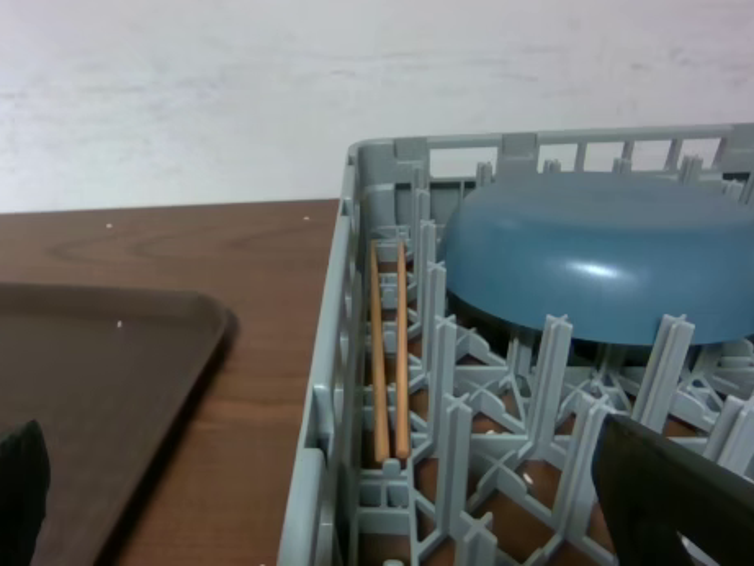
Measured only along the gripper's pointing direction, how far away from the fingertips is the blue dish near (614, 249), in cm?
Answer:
17.6 centimeters.
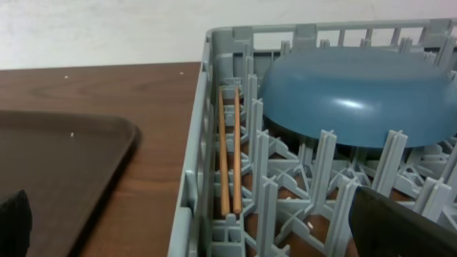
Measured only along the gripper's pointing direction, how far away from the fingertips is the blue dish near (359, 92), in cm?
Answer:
17.7 centimeters.
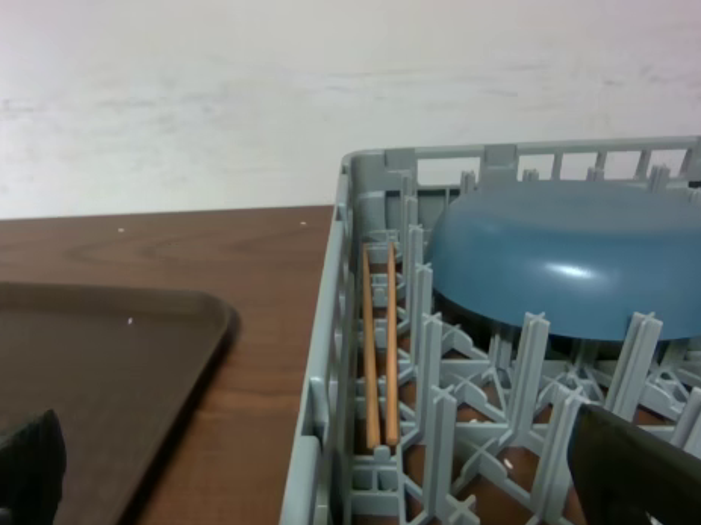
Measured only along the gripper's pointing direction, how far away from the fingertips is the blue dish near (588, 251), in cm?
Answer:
17.7 centimeters.
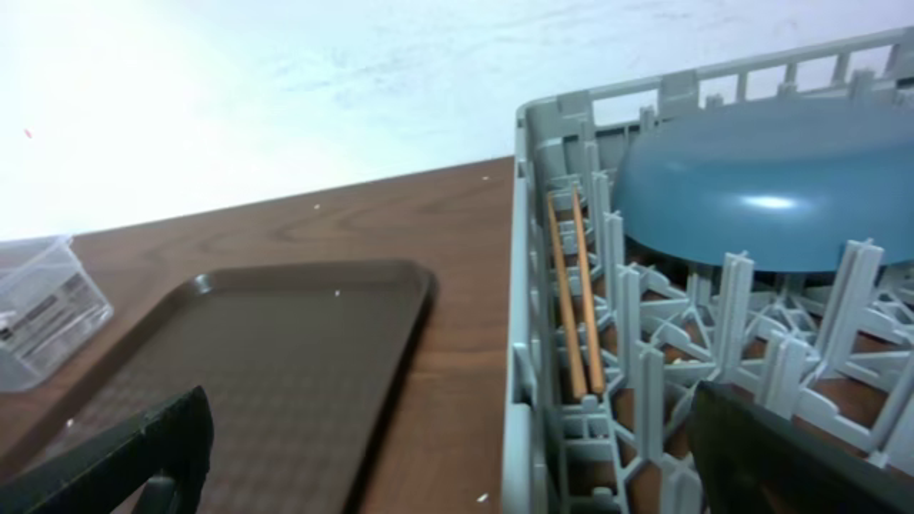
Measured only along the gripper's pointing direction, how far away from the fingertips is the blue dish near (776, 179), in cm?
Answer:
16.6 centimeters.
